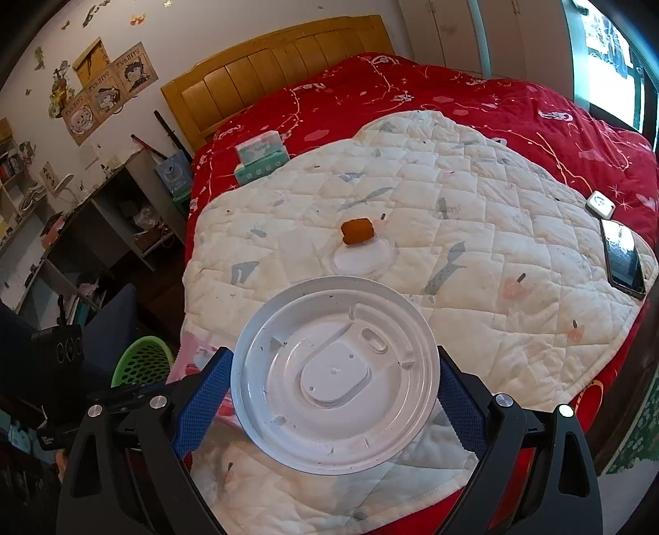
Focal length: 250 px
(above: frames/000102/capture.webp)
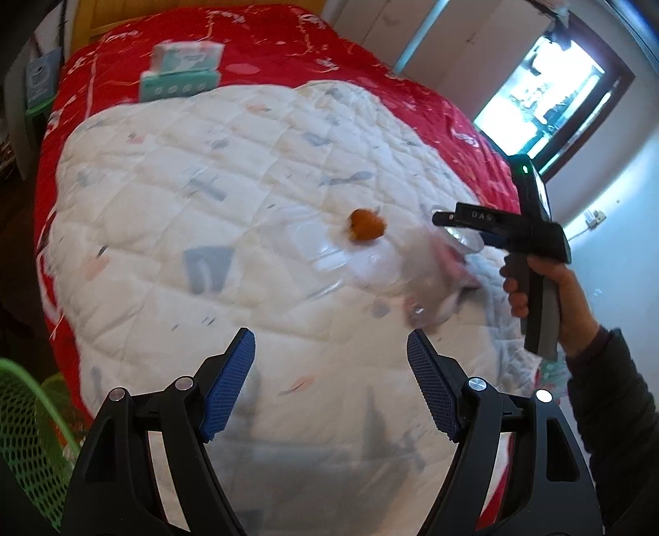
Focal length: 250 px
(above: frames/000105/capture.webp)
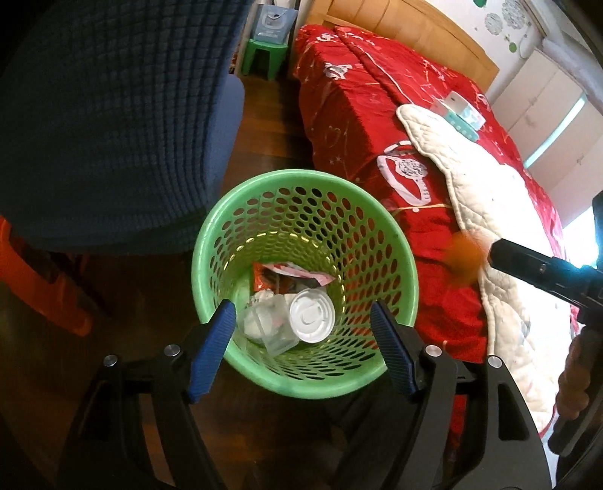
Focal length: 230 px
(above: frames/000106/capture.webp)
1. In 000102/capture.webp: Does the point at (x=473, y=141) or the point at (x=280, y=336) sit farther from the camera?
the point at (x=473, y=141)
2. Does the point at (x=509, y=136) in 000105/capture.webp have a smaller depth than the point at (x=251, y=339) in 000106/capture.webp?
no
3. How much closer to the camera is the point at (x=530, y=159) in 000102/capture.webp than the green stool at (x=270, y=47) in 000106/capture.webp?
68.5cm
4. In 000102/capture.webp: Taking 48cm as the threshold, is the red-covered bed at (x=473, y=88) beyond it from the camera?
yes
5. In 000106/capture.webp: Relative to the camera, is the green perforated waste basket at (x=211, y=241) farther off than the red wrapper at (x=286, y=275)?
no
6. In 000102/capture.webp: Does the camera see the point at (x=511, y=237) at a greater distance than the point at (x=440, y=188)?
no
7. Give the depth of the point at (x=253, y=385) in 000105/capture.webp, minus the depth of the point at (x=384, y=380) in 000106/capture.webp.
-9.5cm
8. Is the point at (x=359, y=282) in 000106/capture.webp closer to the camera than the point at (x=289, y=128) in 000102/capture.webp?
yes
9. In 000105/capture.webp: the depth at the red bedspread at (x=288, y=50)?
~78.5cm
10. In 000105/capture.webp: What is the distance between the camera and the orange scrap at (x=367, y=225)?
~27.4cm
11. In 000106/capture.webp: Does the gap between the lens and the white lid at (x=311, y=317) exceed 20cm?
yes
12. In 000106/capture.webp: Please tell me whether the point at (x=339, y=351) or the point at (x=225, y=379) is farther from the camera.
the point at (x=225, y=379)
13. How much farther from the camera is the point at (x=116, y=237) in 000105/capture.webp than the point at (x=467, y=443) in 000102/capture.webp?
8.2cm
